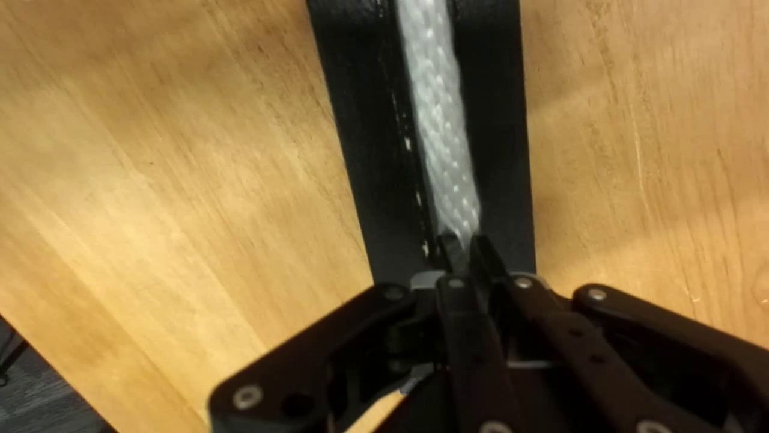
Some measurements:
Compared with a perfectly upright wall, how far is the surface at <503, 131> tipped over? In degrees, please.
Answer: 74
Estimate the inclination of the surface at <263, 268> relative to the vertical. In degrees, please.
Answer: 90
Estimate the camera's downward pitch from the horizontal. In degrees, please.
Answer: 65
